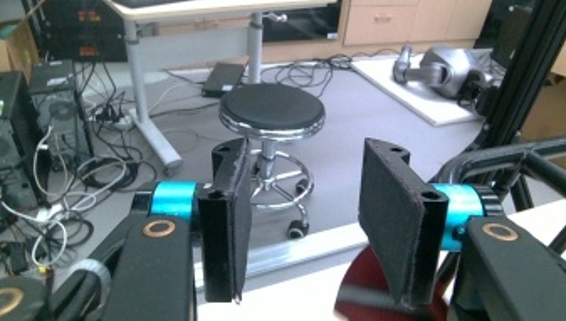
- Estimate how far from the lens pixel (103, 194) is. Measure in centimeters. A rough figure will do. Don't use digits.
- one hundred thirty-one centimetres
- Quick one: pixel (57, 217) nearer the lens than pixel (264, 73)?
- yep
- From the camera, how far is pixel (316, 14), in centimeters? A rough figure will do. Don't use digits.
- two hundred fifty-two centimetres
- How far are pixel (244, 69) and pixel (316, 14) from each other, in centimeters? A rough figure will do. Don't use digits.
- sixty-eight centimetres
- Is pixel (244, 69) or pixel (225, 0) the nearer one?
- pixel (225, 0)
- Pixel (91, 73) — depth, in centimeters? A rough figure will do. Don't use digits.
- two hundred twenty centimetres
